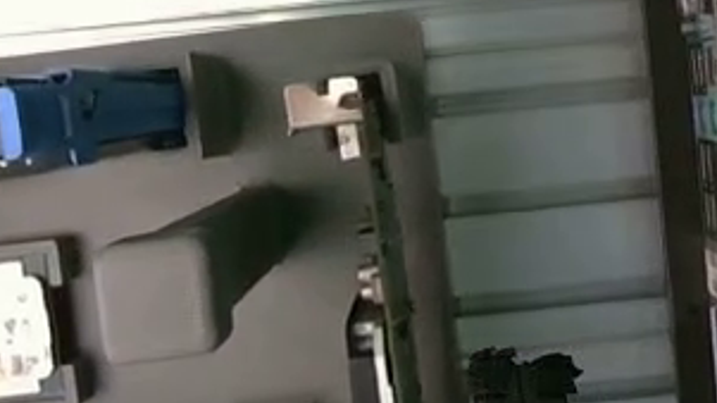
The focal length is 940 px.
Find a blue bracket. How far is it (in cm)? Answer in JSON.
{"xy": [58, 120], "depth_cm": 21.2}
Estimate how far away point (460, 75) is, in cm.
36.8
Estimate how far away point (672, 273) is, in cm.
35.5
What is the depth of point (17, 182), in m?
0.359
